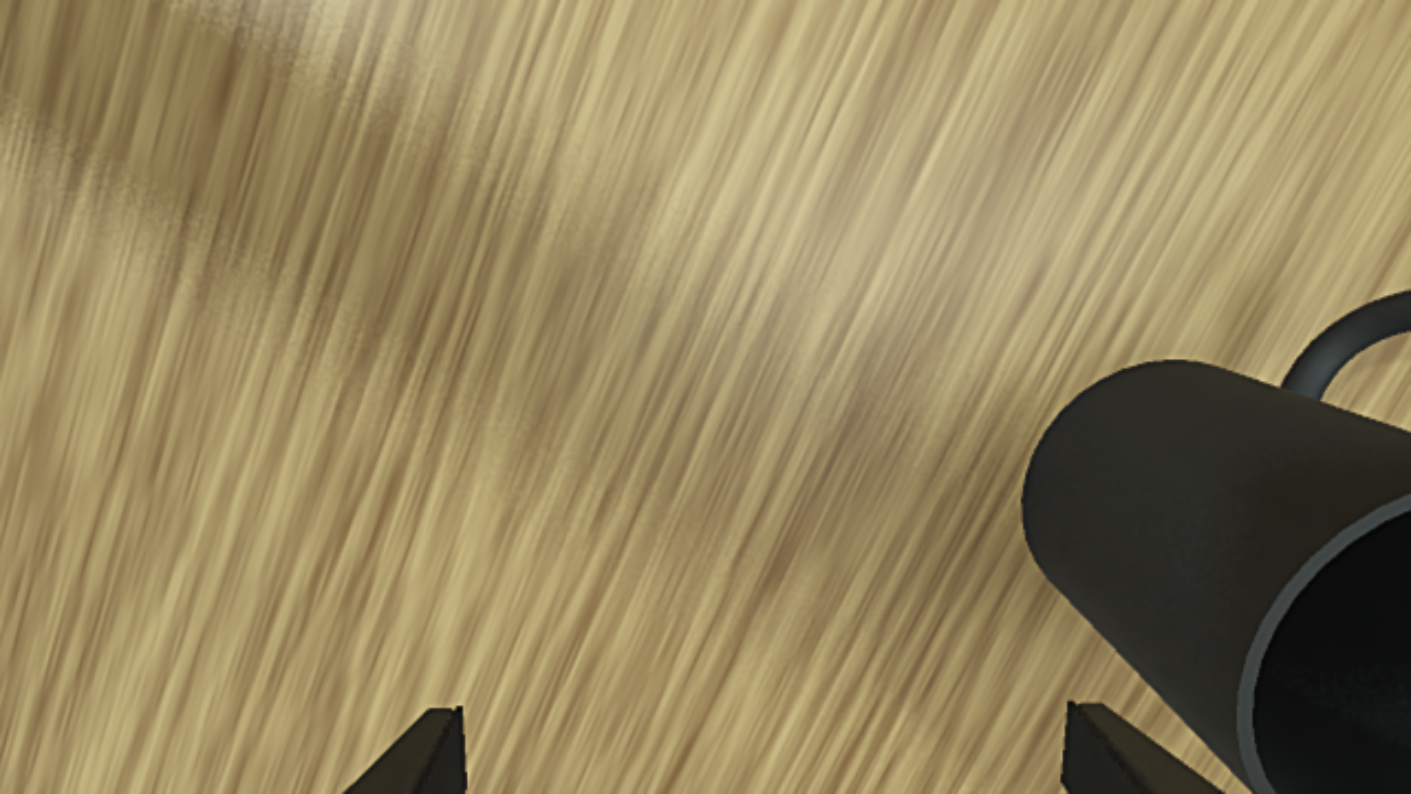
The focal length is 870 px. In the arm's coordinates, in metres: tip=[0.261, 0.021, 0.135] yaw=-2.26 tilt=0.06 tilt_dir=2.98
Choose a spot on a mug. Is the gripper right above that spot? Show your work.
Mug: at (1226, 541)
Going straight down, the gripper lands at: (713, 447)
Error right in the picture ≈ 0.098 m
Error up in the picture ≈ 0.005 m (measured parallel to the ground, though from here the point appears below the landing spot)
Picture right, in the arm's axes = (cos(yaw), sin(yaw)) = (cos(-2.26), sin(-2.26)) = (-0.636, -0.772)
Picture up, in the arm's axes = (-sin(yaw), cos(yaw)) = (0.772, -0.636)
Move = error right * picture right + error up * picture up = 0.098 * (-0.636, -0.772) + 0.005 * (0.772, -0.636) = (-0.058, -0.079) m
Goal = tip + move = (0.261, 0.021) + (-0.058, -0.079) = (0.203, -0.058) m
Length of the move = sqrt((-0.058)^2 + (-0.079)^2) = 0.098 m
Lined up (within 0.02 m)? 0.098 >= 0.02, so no
